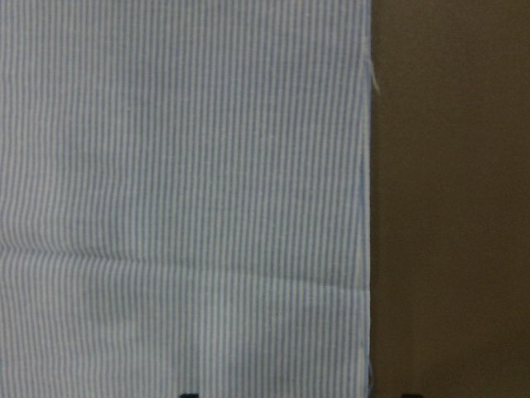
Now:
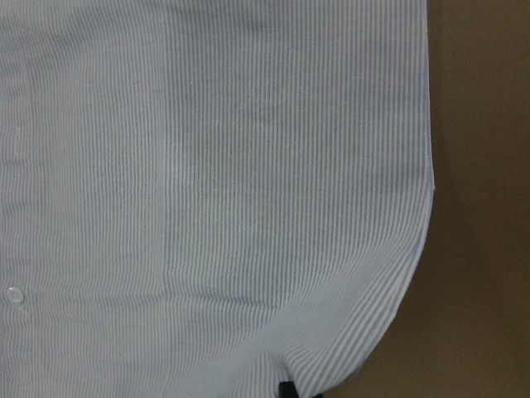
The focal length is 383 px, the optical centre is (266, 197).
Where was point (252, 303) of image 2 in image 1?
[105, 260]
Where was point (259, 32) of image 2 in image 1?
out of view
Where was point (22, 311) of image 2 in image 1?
out of view
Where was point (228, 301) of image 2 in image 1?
[68, 256]
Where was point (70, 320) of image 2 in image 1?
out of view
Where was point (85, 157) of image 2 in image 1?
out of view
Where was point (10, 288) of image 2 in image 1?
out of view
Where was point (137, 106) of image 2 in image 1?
out of view
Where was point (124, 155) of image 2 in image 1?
out of view
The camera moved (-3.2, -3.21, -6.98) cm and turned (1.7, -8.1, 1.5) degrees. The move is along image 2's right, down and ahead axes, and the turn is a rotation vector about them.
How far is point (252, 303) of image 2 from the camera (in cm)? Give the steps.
Match in image 1: (105, 260)
Lens distortion: small
Without the rotation = (105, 260) rotated by (-1.7, 8.1, -1.5) degrees = (167, 272)
Disparity in x = 167 − 252 = -85 px
Pixels from centre = 167 − 266 = -99 px
Depth = (focal length × move right − pixels from centre × move ahead) / disparity = (383 × (-3.2) − (-99) × (-6.98)) / (-85) = (-1225.6 − 691.02) / (-85) = -1916.62 / (-85) = 22.5 cm
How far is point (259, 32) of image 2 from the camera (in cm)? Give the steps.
Match in image 1: out of view, so can't triangulate
Estimated depth ≈ 21.9 cm
